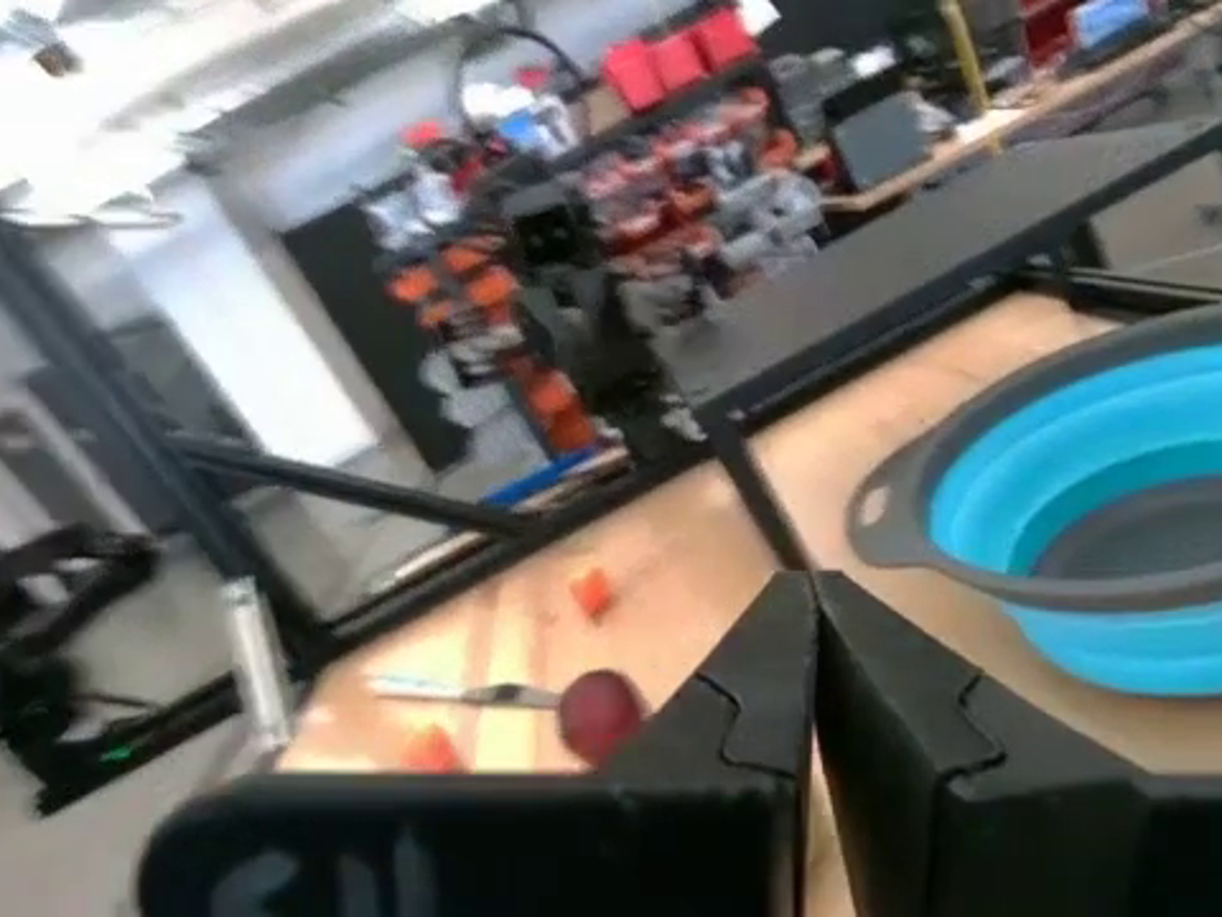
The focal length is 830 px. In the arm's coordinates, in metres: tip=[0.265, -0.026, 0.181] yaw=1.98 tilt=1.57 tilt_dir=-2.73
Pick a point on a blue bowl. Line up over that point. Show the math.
Blue bowl: at (1205, 510)
Going straight down, the gripper lands: below the picture
Error right in the picture ≈ 0.140 m
Error up in the picture ≈ 0.240 m
Picture right, in the arm's axes = (cos(yaw), sin(yaw)) = (cos(1.98), sin(1.98)) = (-0.398, 0.917)
Picture up, in the arm's axes = (-sin(yaw), cos(yaw)) = (-0.917, -0.398)
Move = error right × picture right + error up × picture up = 0.140 × (-0.398, 0.917) + 0.240 × (-0.917, -0.398) = (-0.276, 0.033) m
Target = tip + move = (0.265, -0.026) + (-0.276, 0.033) = (-0.011, 0.007) m
Length of the move = √((-0.276)² + 0.033²) = 0.278 m
Lined up to begin with (within 0.02 m)? 0.278 ≥ 0.02, so no
